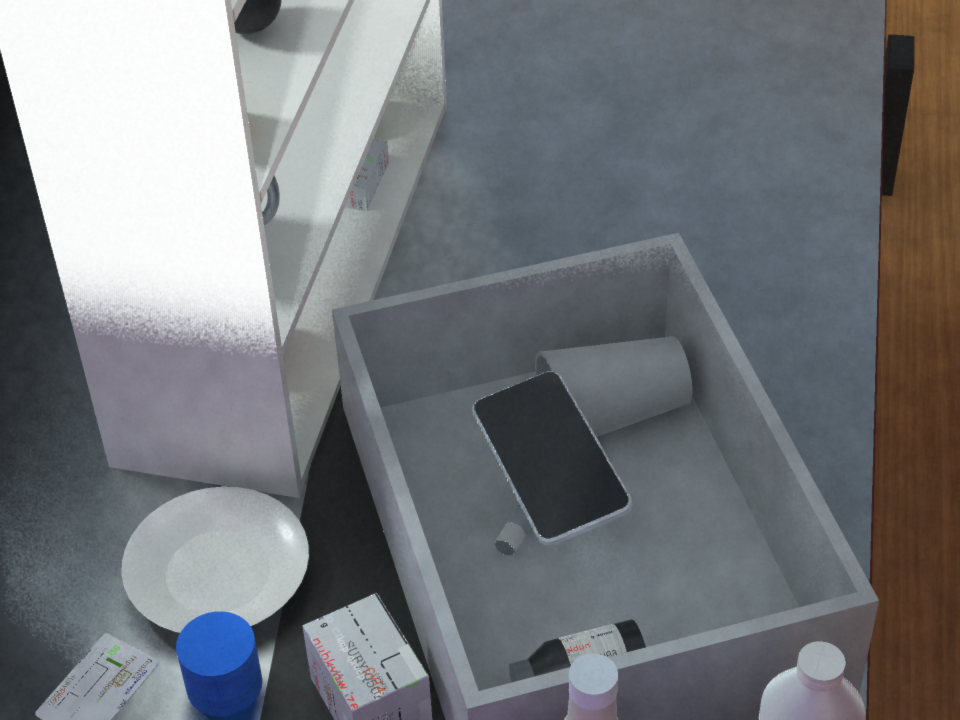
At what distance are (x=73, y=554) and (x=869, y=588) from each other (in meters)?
0.632

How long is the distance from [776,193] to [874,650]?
0.777m

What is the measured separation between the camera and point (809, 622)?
131.6 centimetres

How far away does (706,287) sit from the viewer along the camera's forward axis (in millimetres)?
1543

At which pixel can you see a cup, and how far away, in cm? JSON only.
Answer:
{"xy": [622, 380], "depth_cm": 153.8}

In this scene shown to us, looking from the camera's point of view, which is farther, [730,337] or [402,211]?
[402,211]

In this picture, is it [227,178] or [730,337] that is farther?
[730,337]

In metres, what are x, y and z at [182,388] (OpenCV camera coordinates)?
(-0.235, 0.022, 1.489)

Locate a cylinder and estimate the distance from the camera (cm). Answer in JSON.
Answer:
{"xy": [219, 663], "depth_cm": 138.2}

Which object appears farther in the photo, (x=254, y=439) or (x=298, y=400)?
(x=298, y=400)

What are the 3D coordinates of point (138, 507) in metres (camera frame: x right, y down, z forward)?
(-0.281, 0.121, 1.555)

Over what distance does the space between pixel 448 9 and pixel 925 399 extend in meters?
0.991

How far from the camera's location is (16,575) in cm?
151.0

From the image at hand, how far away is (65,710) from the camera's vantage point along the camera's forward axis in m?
1.420

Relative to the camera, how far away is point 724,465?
1.564 meters

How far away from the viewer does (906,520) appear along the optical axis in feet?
8.144

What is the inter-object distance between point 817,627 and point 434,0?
2.517ft

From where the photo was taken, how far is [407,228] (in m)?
1.782

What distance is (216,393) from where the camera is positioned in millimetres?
1484
